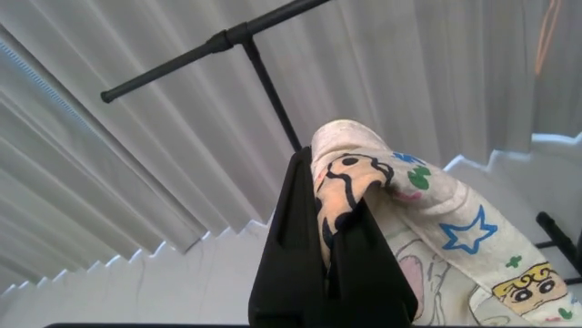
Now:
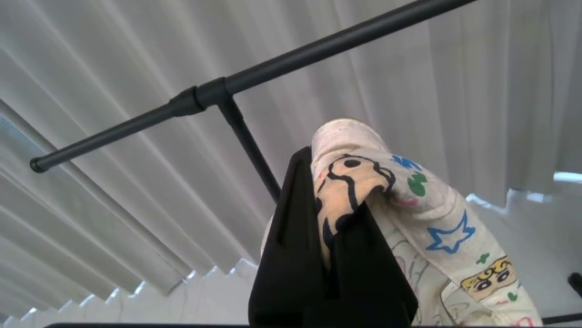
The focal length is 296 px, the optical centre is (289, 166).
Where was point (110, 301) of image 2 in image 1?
[133, 261]
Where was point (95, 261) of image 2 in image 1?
[120, 222]
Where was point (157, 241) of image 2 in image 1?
[176, 202]
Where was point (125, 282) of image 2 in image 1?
[148, 242]
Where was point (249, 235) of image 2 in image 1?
[258, 196]
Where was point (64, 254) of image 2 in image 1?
[93, 215]
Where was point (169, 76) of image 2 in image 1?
[190, 45]
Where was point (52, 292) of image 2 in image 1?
[81, 253]
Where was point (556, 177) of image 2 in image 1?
[534, 138]
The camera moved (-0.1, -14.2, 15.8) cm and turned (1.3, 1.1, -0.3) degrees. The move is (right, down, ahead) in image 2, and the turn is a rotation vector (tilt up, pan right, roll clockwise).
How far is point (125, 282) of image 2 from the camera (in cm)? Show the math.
In image 1: (148, 242)
Lens distortion: small
Without the rotation = (148, 242) rotated by (-1.3, -1.1, 0.3) degrees = (140, 249)
Disparity in y = 249 - 282 = -33 px
Pixels from centre = 249 - 166 = 83 px
Depth = (focal length * move down - pixels from centre * move ahead) / disparity = (296 * (-14.2) - 83 * 15.8) / (-33) = (-4203.2 - 1311.4) / (-33) = -5514.6 / (-33) = 167.1 cm
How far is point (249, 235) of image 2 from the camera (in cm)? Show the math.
In image 1: (258, 196)
Lens distortion: small
Without the rotation = (258, 196) rotated by (-1.3, -1.1, 0.3) degrees = (252, 203)
Disparity in y = 203 - 235 = -32 px
Pixels from centre = 203 - 166 = 37 px
Depth = (focal length * move down - pixels from centre * move ahead) / disparity = (296 * (-14.2) - 37 * 15.8) / (-32) = (-4203.2 - 584.6) / (-32) = -4787.8 / (-32) = 149.6 cm
